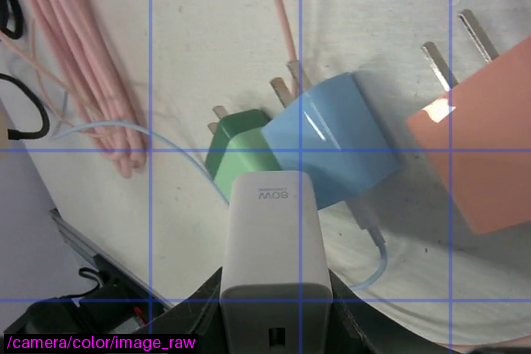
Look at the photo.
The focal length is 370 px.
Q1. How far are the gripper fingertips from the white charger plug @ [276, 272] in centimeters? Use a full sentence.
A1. Distance from the claw tips to the white charger plug @ [276, 272] is estimated at 4.0 cm.

